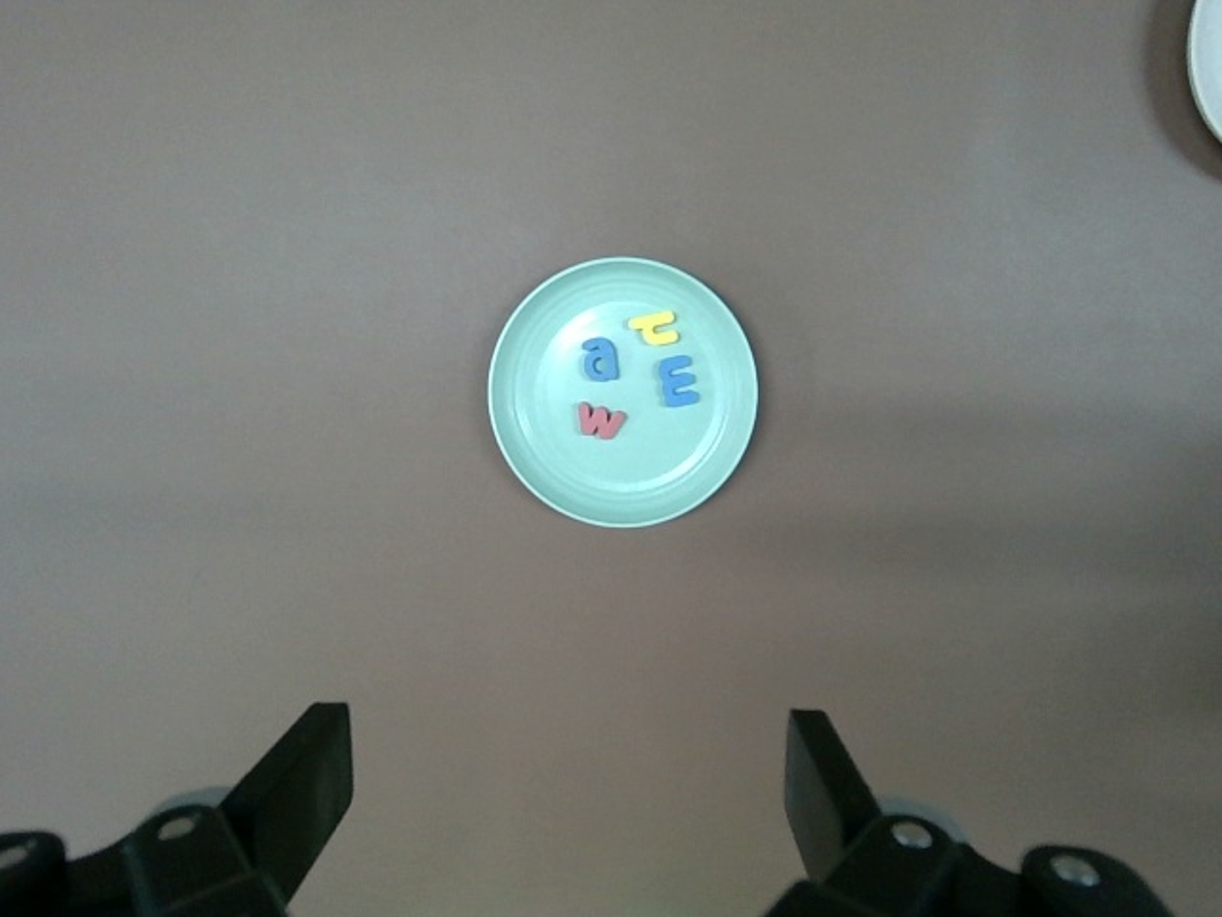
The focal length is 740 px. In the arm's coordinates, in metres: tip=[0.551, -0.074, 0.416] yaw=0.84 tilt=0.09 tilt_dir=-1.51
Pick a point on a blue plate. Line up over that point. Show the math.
Blue plate: at (621, 381)
Where the gripper would land: (638, 464)
Error right in the picture: about -0.012 m
Error up in the picture: about 0.064 m
Picture right, in the arm's axes = (cos(yaw), sin(yaw)) = (cos(0.84), sin(0.84)) = (0.667, 0.745)
Picture up, in the arm's axes = (-sin(yaw), cos(yaw)) = (-0.745, 0.667)
Move = error right * picture right + error up * picture up = -0.012 * (0.667, 0.745) + 0.064 * (-0.745, 0.667) = (-0.056, 0.034) m
Goal = tip + move = (0.551, -0.074) + (-0.056, 0.034) = (0.495, -0.040) m
Length of the move = sqrt((-0.056)^2 + 0.034^2) = 0.066 m
Lined up already (within 0.02 m)? 0.066 >= 0.02, so no
